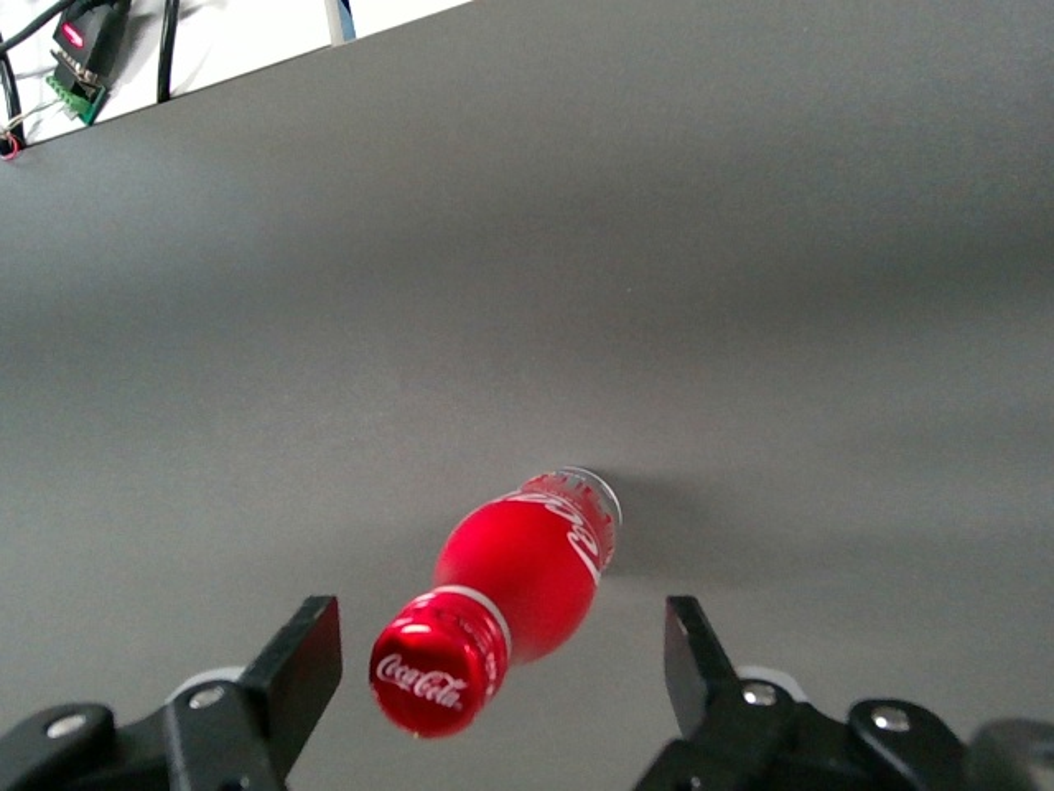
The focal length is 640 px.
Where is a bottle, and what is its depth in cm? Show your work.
Location: (517, 569)
Opposite edges: (438, 558), (559, 644)
Size in pixels = sqrt((559 - 438)^2 + (644 - 558)^2) = 148 px
Actual size: about 3.8 cm
Depth = focal length * actual size / size in pixels = 640 * 3.8 / 148 = 16.4 cm
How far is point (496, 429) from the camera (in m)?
0.32
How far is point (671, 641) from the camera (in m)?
0.13
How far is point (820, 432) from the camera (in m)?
0.29
